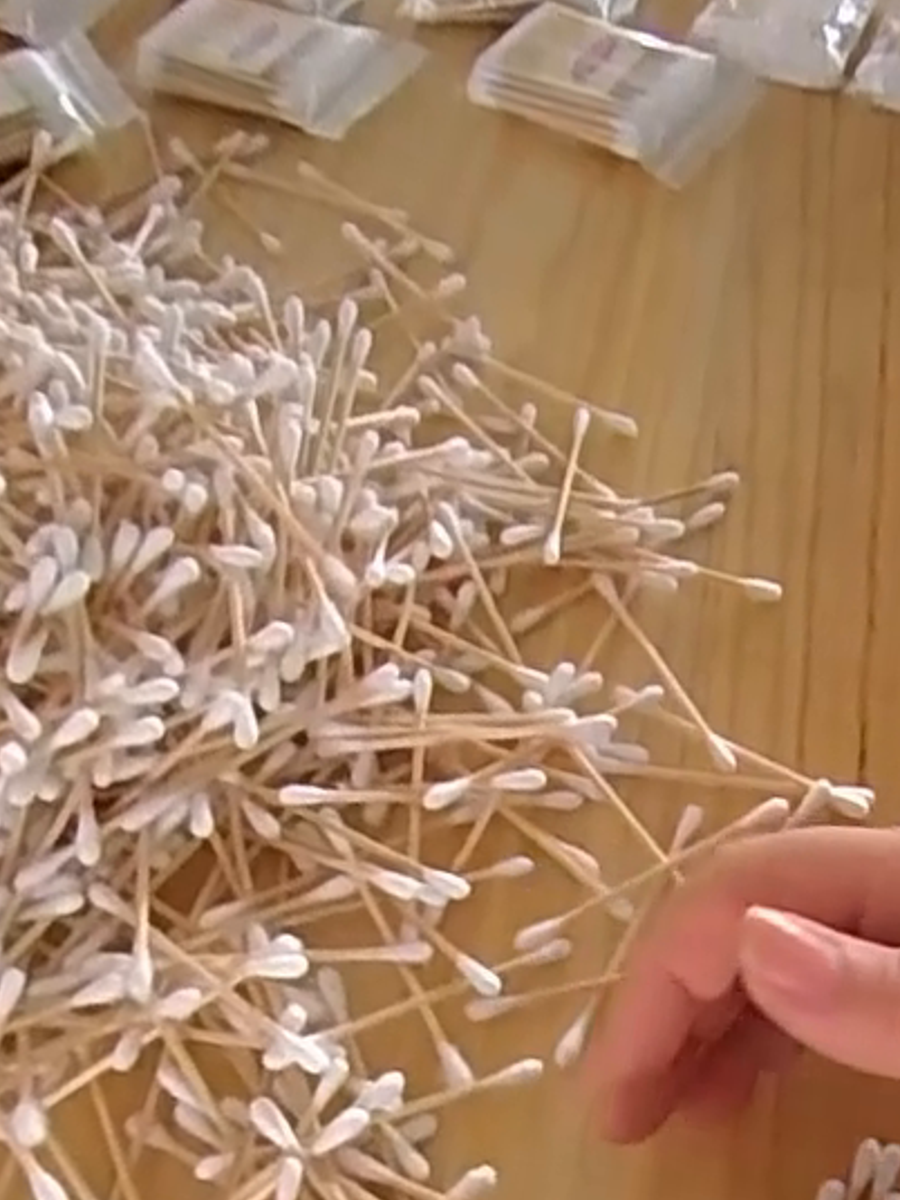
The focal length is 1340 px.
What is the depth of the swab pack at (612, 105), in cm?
49.2
